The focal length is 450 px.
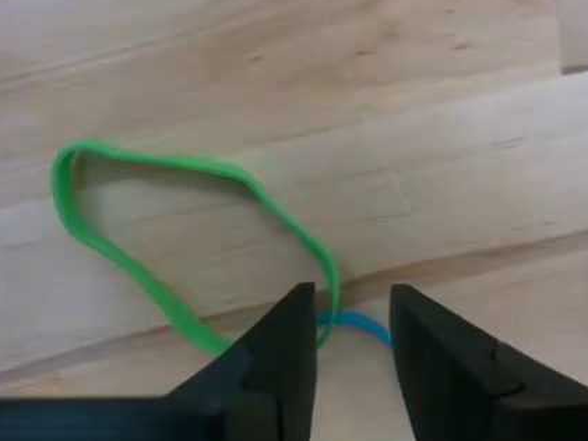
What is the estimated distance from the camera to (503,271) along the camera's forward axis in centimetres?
11.3

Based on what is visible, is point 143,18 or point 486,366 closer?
point 486,366

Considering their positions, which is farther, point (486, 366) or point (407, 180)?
point (407, 180)

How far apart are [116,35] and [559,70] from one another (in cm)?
9.9

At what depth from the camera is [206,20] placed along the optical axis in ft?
0.32

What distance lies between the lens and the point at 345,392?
121 mm

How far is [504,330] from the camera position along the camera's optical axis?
0.12 m

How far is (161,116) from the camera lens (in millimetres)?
103

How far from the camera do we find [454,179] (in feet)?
0.35

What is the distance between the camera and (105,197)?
0.11m

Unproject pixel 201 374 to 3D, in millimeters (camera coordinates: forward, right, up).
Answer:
(65, -13, -22)

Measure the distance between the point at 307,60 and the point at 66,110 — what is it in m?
0.06

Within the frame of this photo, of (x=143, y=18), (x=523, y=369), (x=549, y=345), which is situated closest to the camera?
(x=523, y=369)

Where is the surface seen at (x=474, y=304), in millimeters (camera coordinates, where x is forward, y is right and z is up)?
(115, 47, -22)

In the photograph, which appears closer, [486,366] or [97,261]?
[486,366]

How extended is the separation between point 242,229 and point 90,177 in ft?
0.12

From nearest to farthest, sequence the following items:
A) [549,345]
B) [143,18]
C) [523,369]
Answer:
[523,369] → [143,18] → [549,345]

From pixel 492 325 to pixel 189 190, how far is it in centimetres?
8.5

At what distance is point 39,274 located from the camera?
0.11 m

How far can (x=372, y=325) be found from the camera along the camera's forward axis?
0.381 feet

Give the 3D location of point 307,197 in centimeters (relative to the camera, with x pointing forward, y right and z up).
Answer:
(10.8, 0.3, 0.5)

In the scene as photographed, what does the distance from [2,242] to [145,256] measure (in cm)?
3.4

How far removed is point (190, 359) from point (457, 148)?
85 mm
